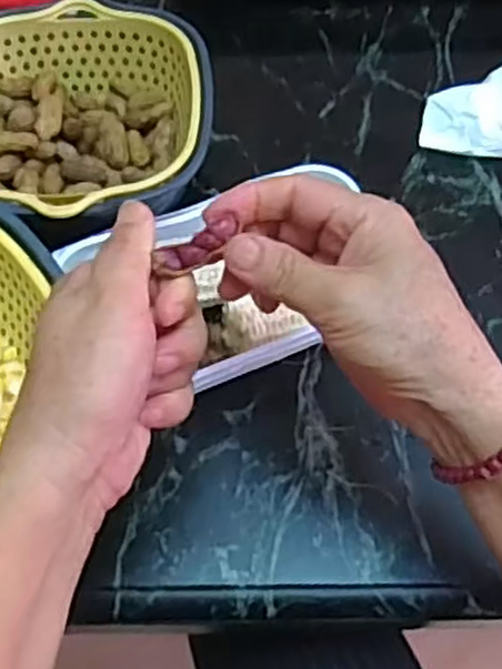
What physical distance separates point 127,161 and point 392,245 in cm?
25.9

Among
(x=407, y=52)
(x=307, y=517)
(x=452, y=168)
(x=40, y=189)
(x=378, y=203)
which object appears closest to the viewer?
(x=378, y=203)

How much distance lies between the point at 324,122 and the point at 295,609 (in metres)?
0.33

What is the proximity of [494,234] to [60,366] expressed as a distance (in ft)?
1.10

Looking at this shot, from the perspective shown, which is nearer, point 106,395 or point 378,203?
point 106,395

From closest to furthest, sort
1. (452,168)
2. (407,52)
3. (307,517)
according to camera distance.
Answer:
1. (307,517)
2. (452,168)
3. (407,52)

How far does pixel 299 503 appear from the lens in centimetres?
44.2

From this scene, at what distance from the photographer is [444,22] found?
2.062 feet

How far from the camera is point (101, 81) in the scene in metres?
0.55

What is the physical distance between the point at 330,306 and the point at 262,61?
35.7cm

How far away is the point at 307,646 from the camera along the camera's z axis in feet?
1.68

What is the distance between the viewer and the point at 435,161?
1.829ft

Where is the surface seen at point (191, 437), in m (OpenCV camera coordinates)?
(-0.032, 0.057, 0.459)

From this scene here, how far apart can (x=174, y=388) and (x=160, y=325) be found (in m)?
0.03

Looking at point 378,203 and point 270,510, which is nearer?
point 378,203

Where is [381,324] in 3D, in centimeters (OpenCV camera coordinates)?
(4.9, -0.4, 30.0)

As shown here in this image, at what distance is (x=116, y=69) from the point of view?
0.54 meters

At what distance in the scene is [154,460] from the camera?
0.45 meters

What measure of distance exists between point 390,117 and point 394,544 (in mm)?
305

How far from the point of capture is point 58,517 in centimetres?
28.6

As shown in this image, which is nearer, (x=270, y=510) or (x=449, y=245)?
(x=270, y=510)

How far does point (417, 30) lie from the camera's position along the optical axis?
2.053 feet

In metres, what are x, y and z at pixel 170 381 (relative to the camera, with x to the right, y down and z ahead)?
(-0.033, 0.019, 0.338)
